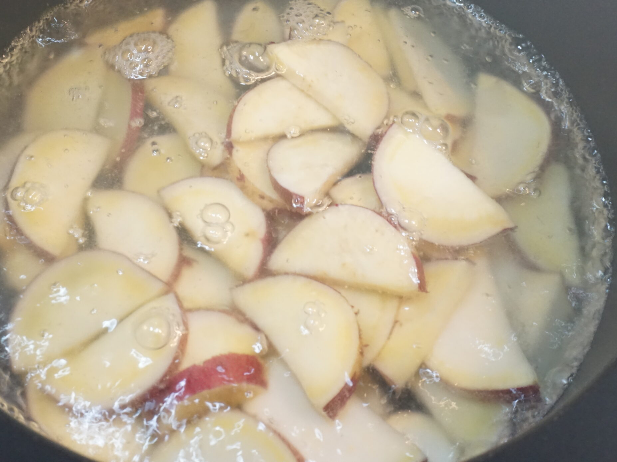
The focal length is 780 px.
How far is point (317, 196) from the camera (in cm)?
27.4
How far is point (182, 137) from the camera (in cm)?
29.2
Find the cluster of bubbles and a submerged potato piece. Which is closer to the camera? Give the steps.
Cluster of bubbles: at (141, 55), depth ≈ 31.5 cm
Submerged potato piece: at (75, 304), depth ≈ 25.0 cm
Compare the depths: 25.0 < 31.5
Answer: submerged potato piece
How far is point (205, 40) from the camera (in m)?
0.323
